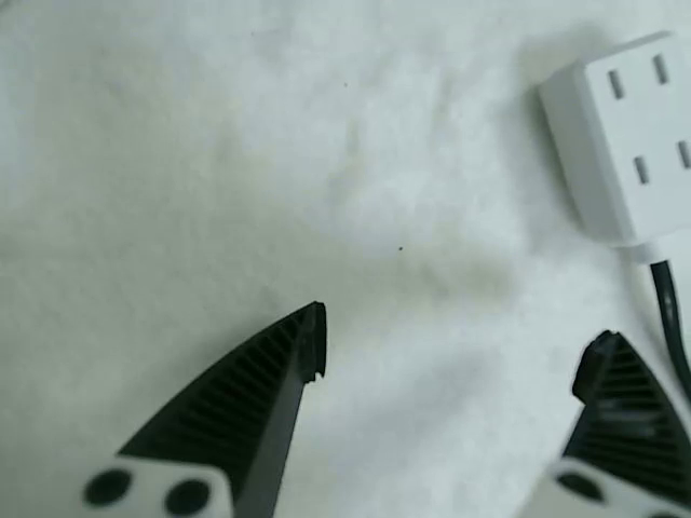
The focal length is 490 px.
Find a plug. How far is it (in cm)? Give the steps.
Location: (618, 112)
Opposite edges: (604, 53), (661, 236)
Span in the image = sqrt((661 - 604)^2 + (236 - 53)^2) = 192 px
Actual span ≈ 4.9 cm
Distance from the camera = focal length * actual span / span in the image = 490 * 4.9 / 192 = 12.5 cm
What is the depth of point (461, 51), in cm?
14.2
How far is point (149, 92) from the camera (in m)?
0.135
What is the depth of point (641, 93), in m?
0.125
